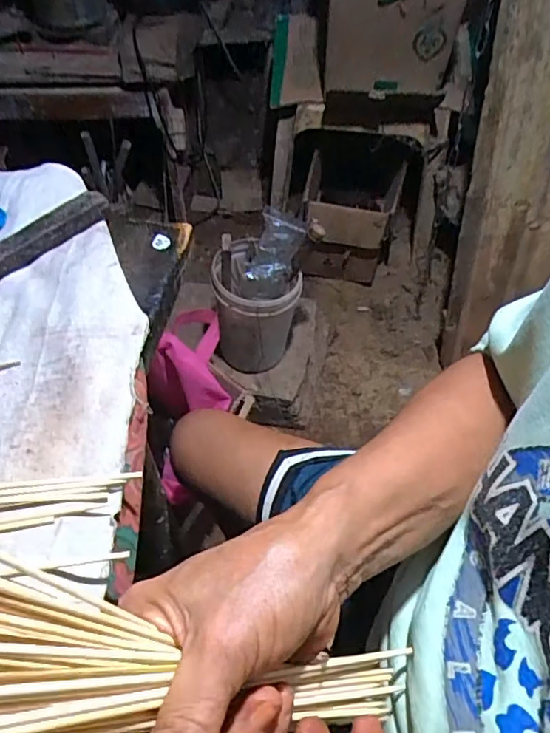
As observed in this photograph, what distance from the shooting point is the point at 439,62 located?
3.892ft

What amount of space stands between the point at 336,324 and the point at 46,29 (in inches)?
34.68

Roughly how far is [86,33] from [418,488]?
44.93 inches

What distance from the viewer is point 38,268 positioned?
412 millimetres

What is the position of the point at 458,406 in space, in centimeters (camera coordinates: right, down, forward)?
(10.7, 2.3, 32.2)

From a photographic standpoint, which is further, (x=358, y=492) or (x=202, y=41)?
(x=202, y=41)

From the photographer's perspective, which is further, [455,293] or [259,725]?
[455,293]

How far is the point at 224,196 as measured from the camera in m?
1.651

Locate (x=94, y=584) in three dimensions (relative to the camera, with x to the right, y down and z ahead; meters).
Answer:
(-0.091, 0.109, 0.277)

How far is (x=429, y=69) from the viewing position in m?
1.184

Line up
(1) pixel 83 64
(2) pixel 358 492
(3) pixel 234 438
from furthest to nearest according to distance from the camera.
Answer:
1. (1) pixel 83 64
2. (3) pixel 234 438
3. (2) pixel 358 492

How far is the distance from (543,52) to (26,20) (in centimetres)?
98.3

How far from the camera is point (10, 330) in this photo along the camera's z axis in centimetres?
37.8

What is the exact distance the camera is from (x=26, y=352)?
1.185 feet

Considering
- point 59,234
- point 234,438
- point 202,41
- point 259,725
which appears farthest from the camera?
point 202,41

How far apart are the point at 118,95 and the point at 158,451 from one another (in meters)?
0.719

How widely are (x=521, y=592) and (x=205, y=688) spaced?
5.89 inches

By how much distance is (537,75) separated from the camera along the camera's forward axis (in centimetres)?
87.0

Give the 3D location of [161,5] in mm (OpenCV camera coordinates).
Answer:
(-221, -703, 1076)

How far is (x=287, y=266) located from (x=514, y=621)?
758 millimetres

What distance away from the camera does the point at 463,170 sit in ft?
4.023

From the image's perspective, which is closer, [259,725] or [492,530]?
[259,725]

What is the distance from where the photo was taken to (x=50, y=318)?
14.68 inches
